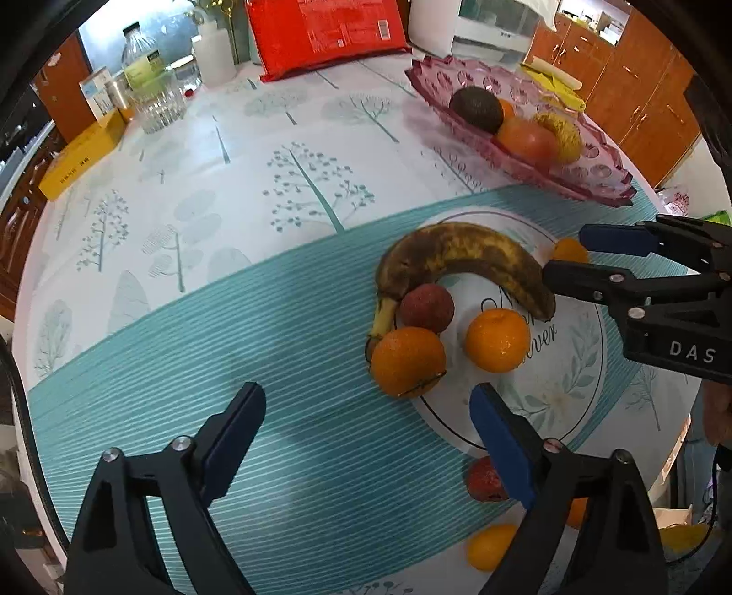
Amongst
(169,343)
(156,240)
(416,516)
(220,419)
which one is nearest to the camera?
(220,419)

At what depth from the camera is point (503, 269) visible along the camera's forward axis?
17.3cm

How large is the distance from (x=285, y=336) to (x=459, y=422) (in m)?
0.122

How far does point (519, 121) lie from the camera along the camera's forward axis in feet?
0.648

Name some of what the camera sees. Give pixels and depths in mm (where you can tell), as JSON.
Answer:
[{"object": "pink glass dish", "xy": [572, 174]}, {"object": "spotted brown banana", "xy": [462, 261], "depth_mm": 173}, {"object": "red lychee", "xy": [428, 308], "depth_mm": 153}, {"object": "white plate", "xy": [563, 380], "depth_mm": 169}]

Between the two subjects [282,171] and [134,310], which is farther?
[282,171]

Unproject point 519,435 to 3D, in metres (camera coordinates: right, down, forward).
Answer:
(0.050, 0.041, 0.074)

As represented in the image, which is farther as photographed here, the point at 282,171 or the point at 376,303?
the point at 282,171

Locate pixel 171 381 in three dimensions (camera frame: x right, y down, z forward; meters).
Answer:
(-0.132, 0.049, 0.155)

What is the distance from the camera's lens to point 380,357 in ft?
0.455

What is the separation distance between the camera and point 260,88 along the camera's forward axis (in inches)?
11.72

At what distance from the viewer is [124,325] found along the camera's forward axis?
16.5cm

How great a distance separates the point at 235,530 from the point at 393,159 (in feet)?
1.059

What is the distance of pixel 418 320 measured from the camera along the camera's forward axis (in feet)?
0.504

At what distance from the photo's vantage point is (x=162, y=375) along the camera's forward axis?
0.155 metres

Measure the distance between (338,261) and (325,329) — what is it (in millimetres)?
50

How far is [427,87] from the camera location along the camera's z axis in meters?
0.224

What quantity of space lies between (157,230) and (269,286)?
13.7 centimetres
